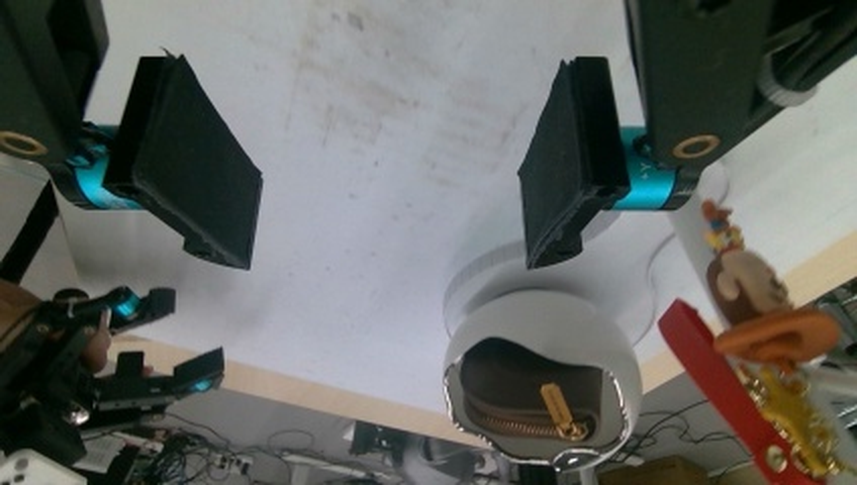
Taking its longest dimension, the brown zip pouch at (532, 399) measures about 8 cm.
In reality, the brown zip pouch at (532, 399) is 4 cm wide.
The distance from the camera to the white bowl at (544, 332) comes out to 27 cm.
